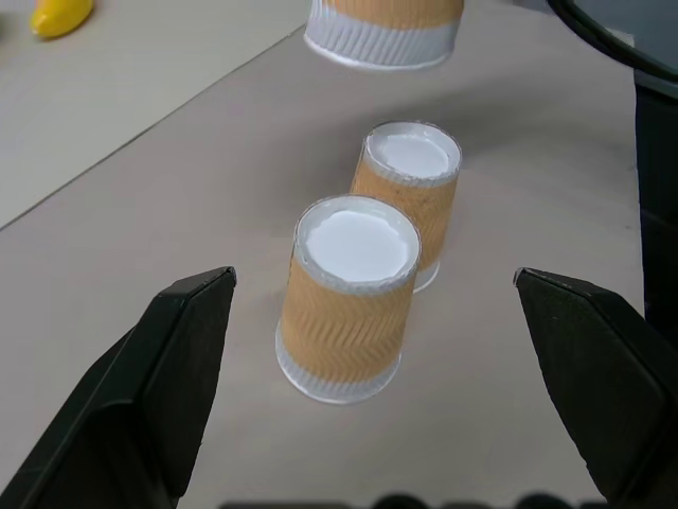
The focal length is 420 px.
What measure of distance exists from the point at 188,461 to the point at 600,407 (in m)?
0.07

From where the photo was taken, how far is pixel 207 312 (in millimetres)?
83

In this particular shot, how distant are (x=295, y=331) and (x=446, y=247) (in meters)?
0.13

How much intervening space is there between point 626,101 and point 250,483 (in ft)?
1.67

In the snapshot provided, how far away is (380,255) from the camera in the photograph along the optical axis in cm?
17.2

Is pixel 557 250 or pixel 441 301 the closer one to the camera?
pixel 441 301

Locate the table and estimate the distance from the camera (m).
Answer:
(126, 213), 0.281 m

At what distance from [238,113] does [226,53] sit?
0.12 metres

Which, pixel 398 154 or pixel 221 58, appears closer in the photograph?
pixel 398 154

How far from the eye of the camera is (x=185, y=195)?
0.973ft

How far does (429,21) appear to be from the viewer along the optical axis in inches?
7.65

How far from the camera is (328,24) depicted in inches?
7.66

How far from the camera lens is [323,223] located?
0.594ft

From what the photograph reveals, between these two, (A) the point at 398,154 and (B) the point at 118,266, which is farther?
(B) the point at 118,266

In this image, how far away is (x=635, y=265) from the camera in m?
0.29

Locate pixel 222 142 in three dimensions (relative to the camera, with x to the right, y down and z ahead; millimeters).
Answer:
(-94, -93, 340)

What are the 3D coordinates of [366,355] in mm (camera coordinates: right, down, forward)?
(12, 45, 190)

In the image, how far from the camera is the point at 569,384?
0.08 m
